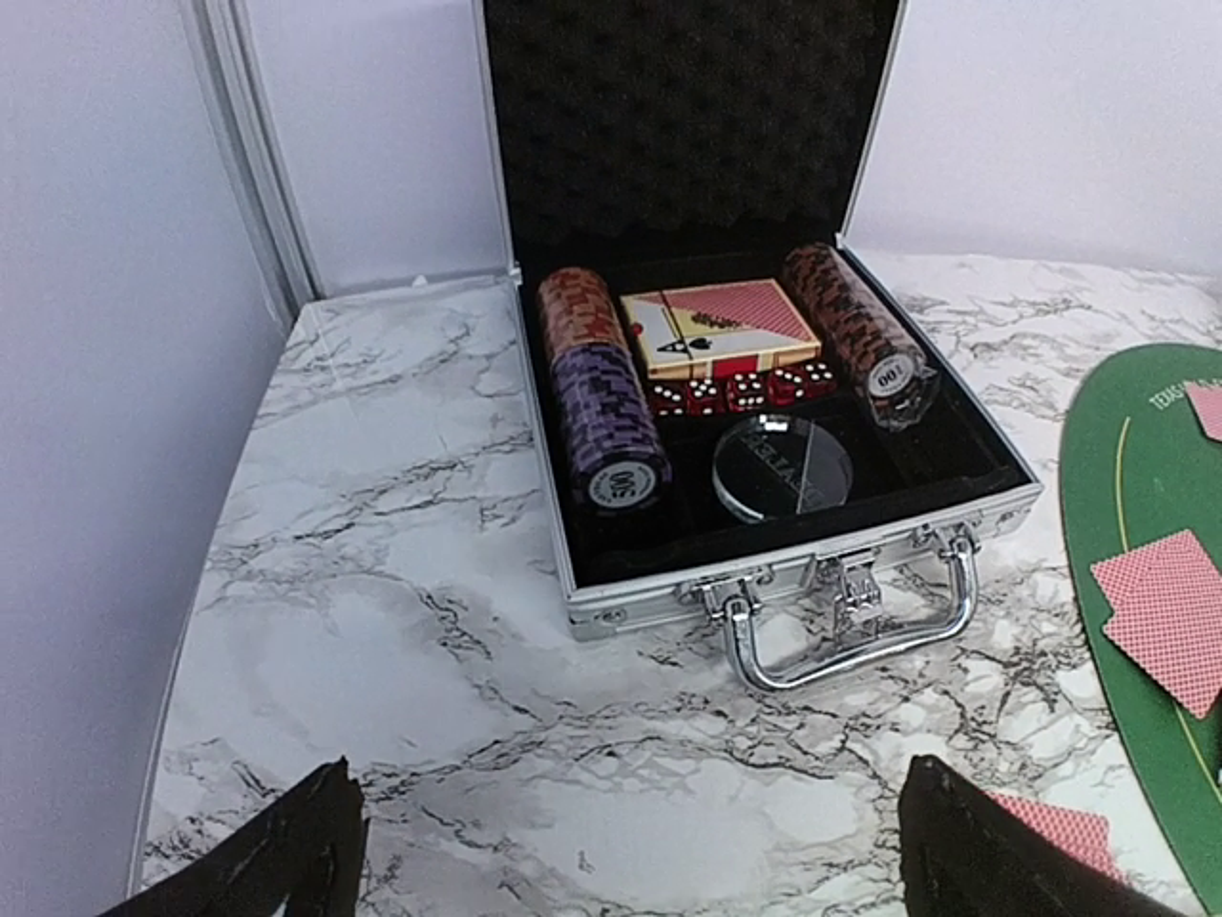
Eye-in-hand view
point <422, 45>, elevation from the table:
16 centimeters
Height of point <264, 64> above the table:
17 centimeters
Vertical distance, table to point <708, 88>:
14 centimeters
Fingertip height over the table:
11 centimeters
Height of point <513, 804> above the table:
0 centimeters
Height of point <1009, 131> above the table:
10 centimeters
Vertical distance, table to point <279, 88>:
15 centimeters
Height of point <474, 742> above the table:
0 centimeters
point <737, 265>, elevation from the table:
3 centimeters
